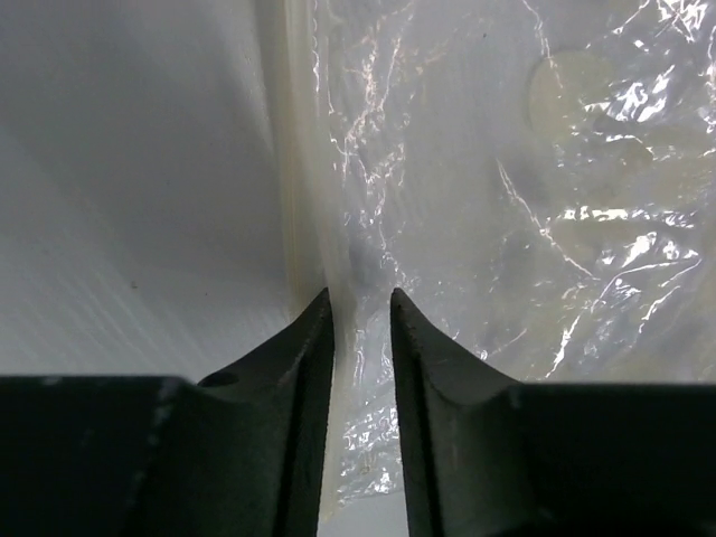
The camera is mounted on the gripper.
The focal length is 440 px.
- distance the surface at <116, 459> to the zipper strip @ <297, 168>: 0.115 meters.
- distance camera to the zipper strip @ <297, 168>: 0.139 meters.
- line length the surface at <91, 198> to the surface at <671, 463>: 0.143 meters.
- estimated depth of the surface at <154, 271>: 0.142 meters.
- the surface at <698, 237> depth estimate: 0.189 meters.
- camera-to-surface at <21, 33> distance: 0.106 meters.
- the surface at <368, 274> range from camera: 0.163 meters.
